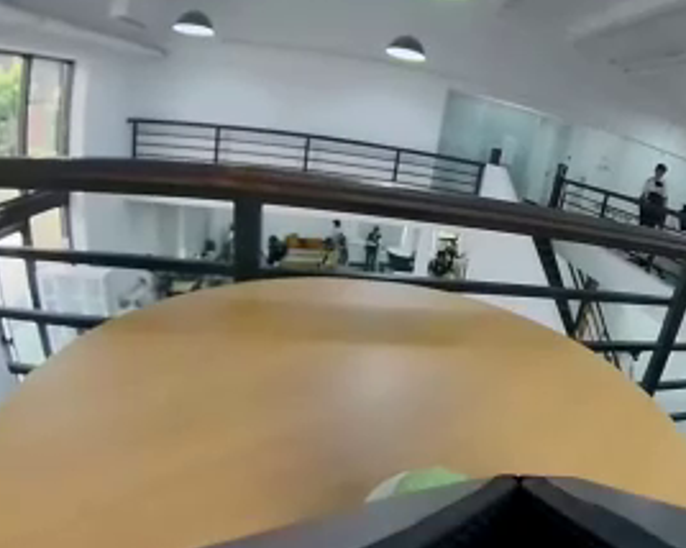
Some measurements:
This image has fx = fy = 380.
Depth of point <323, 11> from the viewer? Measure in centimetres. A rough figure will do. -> Point <323, 11> sits about 555 centimetres away.
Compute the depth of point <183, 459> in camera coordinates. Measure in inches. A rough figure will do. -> The camera is 17 inches from point <183, 459>.
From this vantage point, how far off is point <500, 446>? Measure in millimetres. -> About 436 millimetres.
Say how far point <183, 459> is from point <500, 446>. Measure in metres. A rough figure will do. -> Estimated: 0.38 metres.
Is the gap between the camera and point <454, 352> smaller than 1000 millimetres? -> Yes
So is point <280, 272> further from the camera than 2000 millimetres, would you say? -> No
